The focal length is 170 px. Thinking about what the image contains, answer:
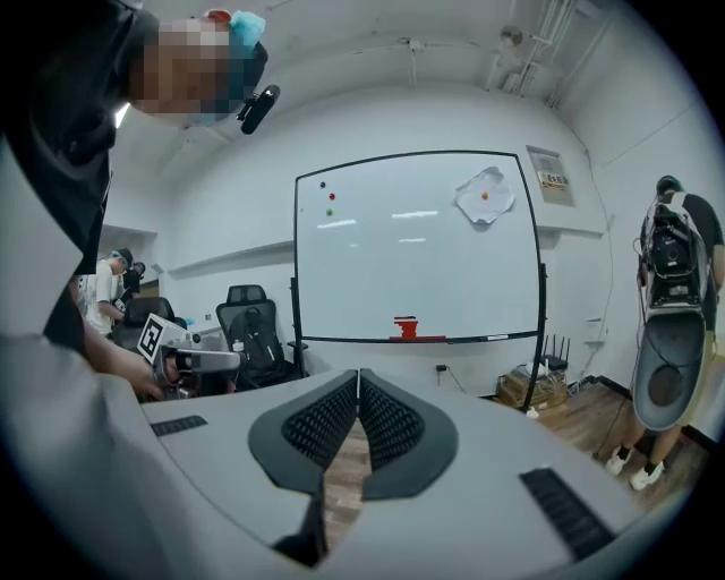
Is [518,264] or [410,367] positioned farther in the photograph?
[410,367]

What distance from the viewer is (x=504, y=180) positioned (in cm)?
59.8

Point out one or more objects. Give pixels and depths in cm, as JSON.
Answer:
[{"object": "whiteboard", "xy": [412, 244], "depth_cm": 72.4}, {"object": "red eraser", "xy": [406, 329], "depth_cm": 74.8}]

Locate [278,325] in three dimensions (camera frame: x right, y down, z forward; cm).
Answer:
(-73.8, 32.5, 138.3)

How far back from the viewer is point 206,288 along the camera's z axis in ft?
5.278

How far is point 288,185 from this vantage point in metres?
1.260

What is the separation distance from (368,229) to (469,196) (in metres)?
0.491

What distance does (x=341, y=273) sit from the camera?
80.3 cm

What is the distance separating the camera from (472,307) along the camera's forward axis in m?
0.679

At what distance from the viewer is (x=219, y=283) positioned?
5.073 feet

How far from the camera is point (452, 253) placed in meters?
0.689

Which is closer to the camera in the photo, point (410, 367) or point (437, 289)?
point (437, 289)

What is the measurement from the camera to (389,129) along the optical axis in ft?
3.400

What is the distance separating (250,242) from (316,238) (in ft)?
3.218

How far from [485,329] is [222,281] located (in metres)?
2.236

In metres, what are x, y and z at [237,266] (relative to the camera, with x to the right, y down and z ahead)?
(-1.242, -0.213, 1.467)

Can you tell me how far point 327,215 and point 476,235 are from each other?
0.699 meters

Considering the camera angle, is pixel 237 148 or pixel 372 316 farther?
pixel 237 148
